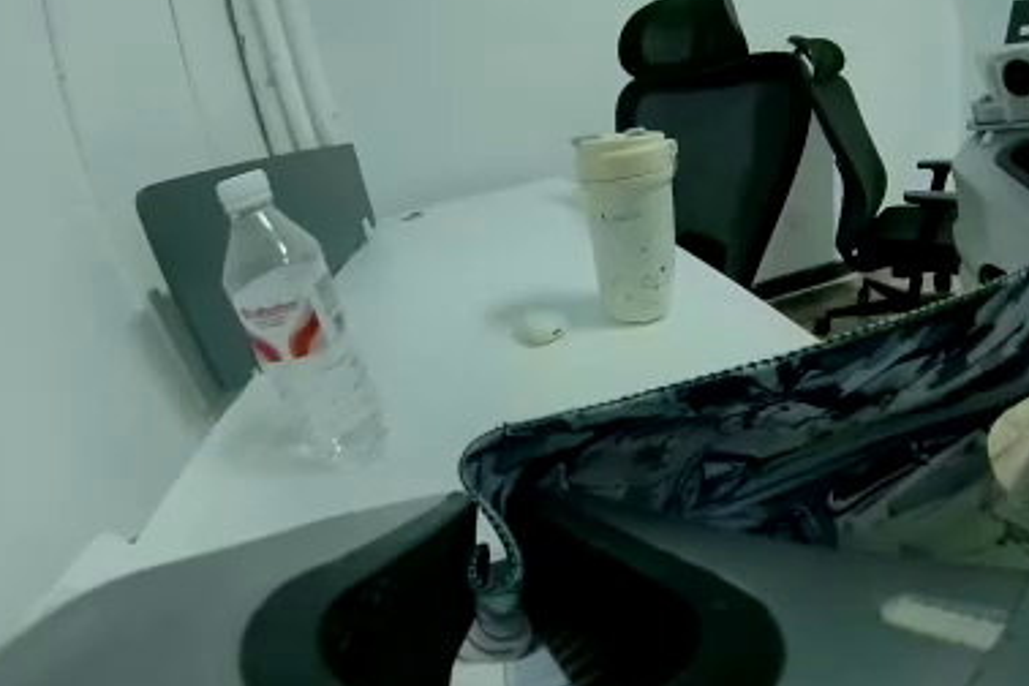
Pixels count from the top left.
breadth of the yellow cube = yellow cube not visible
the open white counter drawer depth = can't see any open white counter drawer
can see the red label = yes
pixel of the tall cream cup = (630,224)
